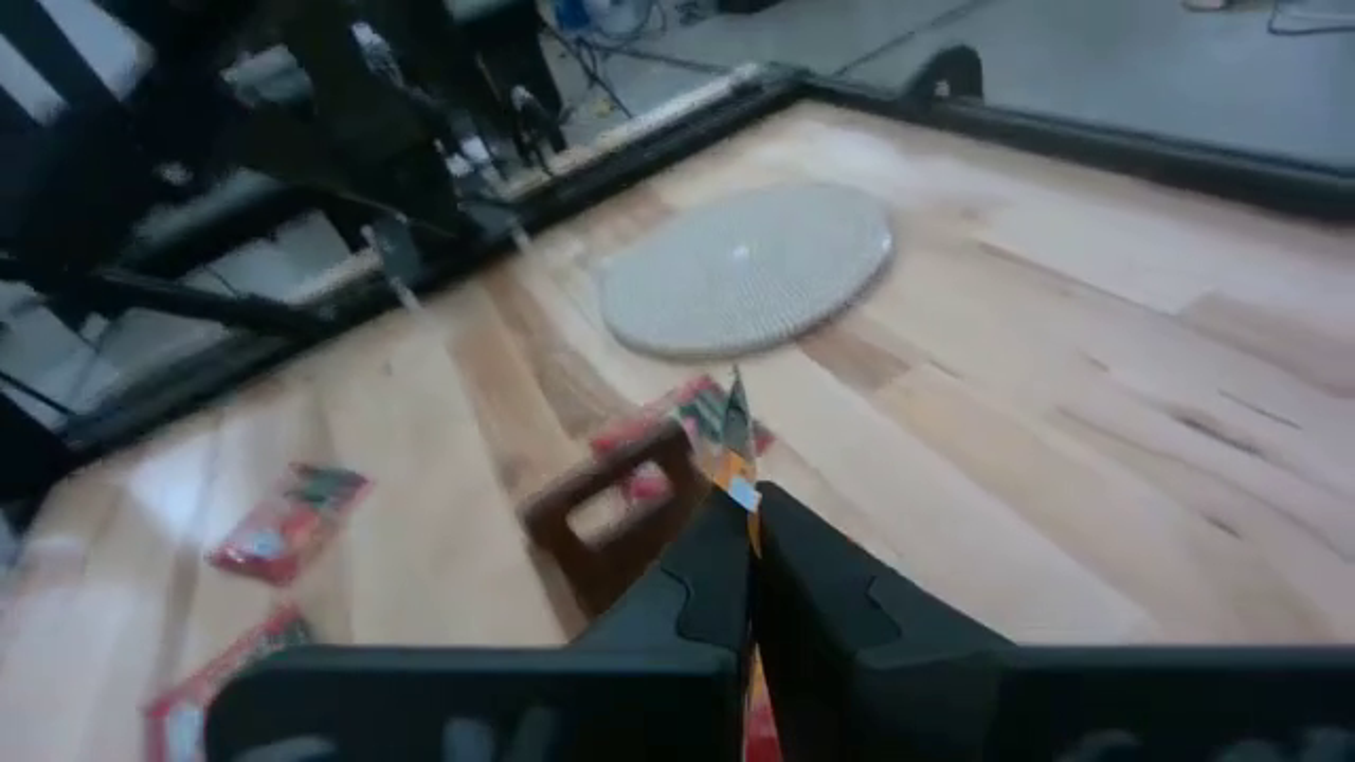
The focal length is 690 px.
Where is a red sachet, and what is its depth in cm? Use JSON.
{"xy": [280, 538], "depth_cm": 38.5}
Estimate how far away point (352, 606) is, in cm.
33.0
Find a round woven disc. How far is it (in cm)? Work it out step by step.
Position in the image: (765, 261)
Endpoints: (603, 309), (890, 237)
Size in the image = √((890 - 603)² + (309 - 237)²) = 296 px
True size ≈ 18.7 cm
Distance from the camera = focal length × true size / size in the image = 690 × 18.7 / 296 = 43.6 cm
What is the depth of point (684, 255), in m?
0.48
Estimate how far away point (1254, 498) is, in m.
0.24
